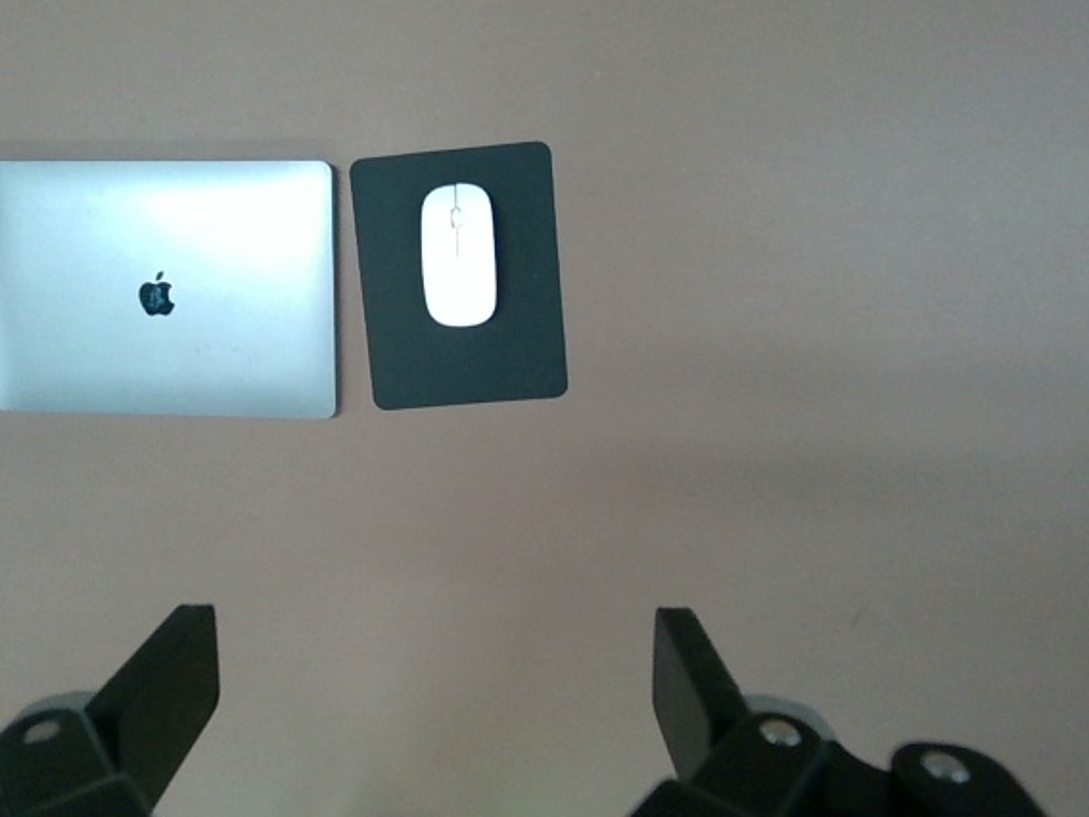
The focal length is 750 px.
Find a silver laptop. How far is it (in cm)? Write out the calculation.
Position in the image: (154, 288)
Edges: (155, 162), (155, 413)
Apparent size = 413 - 162 = 251 px
Real size ≈ 21.0 cm
Distance from the camera = focal length · real size / apparent size = 750 · 21.0 / 251 = 62.7 cm
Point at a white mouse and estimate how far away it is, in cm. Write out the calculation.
Position in the image: (457, 213)
Edges: (454, 184), (462, 326)
Apparent size = √((462 - 454)² + (326 - 184)²) = 142 px
Real size ≈ 11.3 cm
Distance from the camera = focal length · real size / apparent size = 750 · 11.3 / 142 = 59.7 cm
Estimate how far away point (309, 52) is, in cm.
59.3
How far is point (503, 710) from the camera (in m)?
0.662
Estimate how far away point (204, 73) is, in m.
0.599
